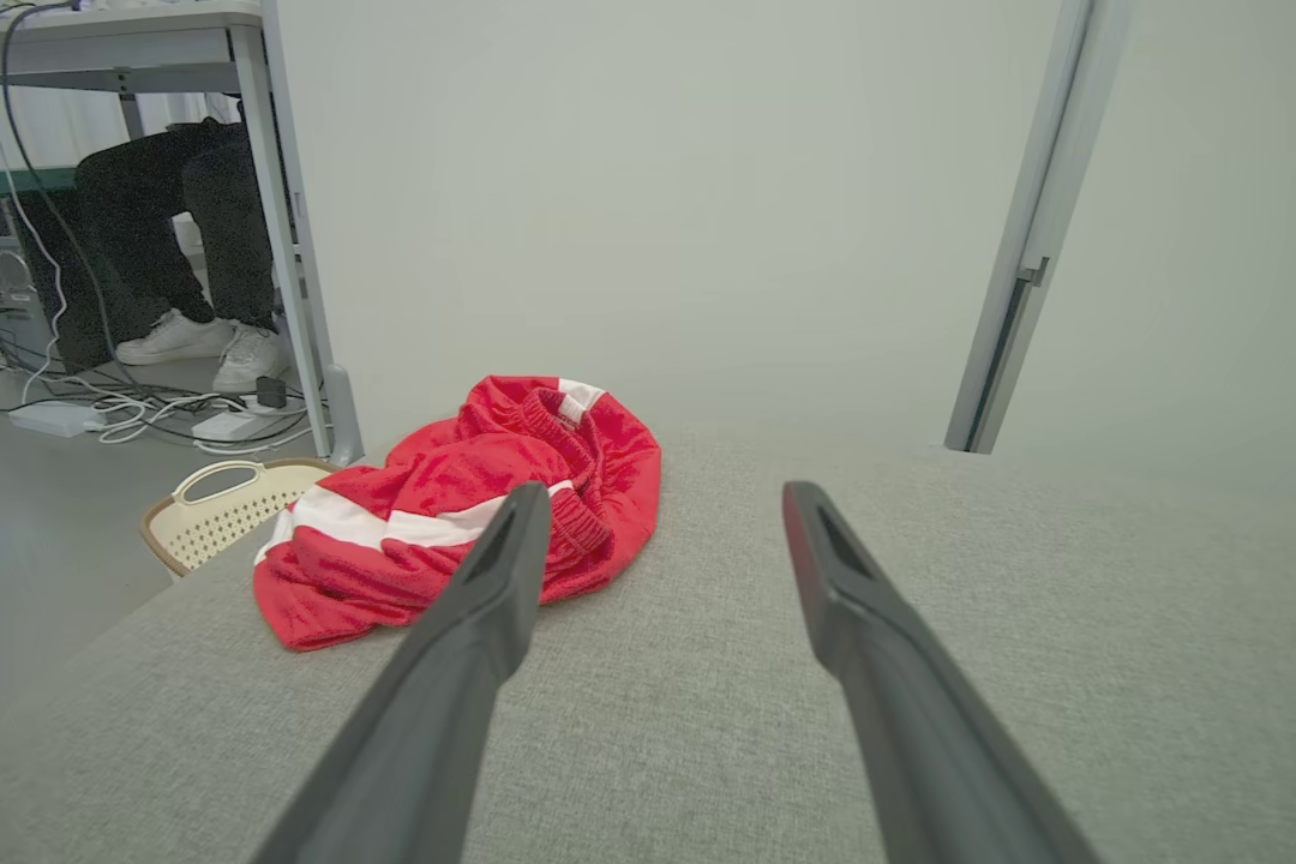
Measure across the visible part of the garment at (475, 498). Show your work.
Real size ≈ 23.0 cm
Edges: (268, 539), (662, 462)
Apparent size = √((662 − 268)² + (539 − 462)²) = 401 px
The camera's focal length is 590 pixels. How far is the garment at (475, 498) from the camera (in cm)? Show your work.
Distance = focal length × real size / apparent size = 590 × 23.0 / 401 = 33.8 cm
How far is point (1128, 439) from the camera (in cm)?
76.7
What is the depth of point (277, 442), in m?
1.263
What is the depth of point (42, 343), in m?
1.386
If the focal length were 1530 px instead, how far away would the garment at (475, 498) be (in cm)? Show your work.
Distance = focal length × real size / apparent size = 1530 × 23.0 / 401 = 87.8 cm
